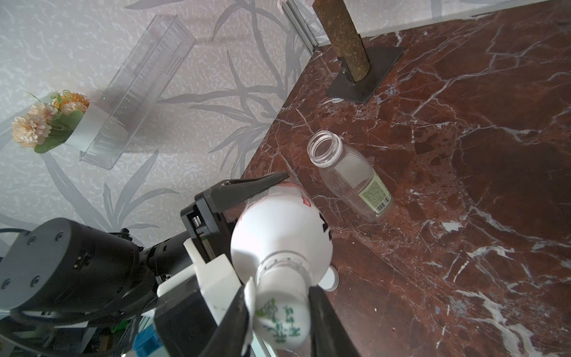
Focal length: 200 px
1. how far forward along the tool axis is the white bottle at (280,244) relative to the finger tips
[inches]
Roughly 1.1 inches
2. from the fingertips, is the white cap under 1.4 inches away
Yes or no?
Yes
